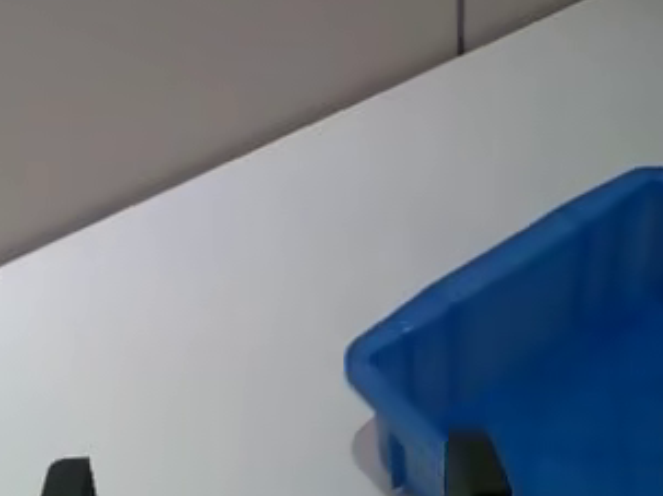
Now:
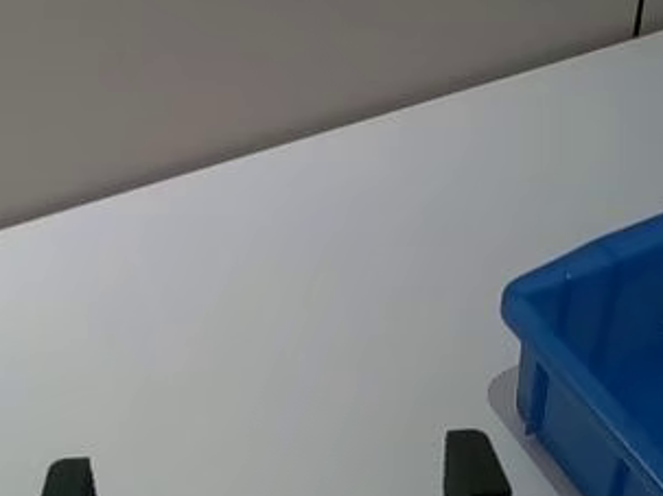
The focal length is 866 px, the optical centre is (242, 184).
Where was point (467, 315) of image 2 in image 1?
[323, 370]
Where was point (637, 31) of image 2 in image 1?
[462, 47]
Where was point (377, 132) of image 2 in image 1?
[218, 186]
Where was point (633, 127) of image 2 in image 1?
[466, 150]
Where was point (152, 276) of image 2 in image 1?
out of view
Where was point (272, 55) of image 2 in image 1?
[99, 124]
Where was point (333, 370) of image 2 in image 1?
[194, 450]
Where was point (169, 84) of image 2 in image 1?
out of view
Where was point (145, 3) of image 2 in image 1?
out of view
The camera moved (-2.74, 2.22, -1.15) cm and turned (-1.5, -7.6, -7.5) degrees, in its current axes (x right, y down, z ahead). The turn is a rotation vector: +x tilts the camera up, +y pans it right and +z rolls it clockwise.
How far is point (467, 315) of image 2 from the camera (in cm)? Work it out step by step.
Same point in image 1: (323, 370)
Lens distortion: small
Without the rotation = (323, 370) rotated by (1.5, 7.6, 7.5) degrees = (416, 367)
Parallax in y = 367 - 315 = 52 px
Pixels from centre = 367 - 184 = 183 px
Depth = (focal length × move down - pixels from centre × move ahead) / parallax = (866 × 2.22 - 183 × (-1.15)) / 52 = (1922.52 - (-210.45)) / 52 = 2132.97 / 52 = 41.0 cm
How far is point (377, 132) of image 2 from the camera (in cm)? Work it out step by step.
Same point in image 1: (218, 186)
Lens distortion: small
Without the rotation = (218, 186) rotated by (1.5, 7.6, 7.5) degrees = (334, 168)
Parallax in x = 334 - 377 = -43 px
Pixels from centre = 334 - 242 = 92 px
Depth = (focal length × move right - pixels from centre × move ahead) / parallax = (866 × (-2.74) - 92 × (-1.15)) / (-43) = (-2372.84 - (-105.8)) / (-43) = -2267.04 / (-43) = 52.7 cm
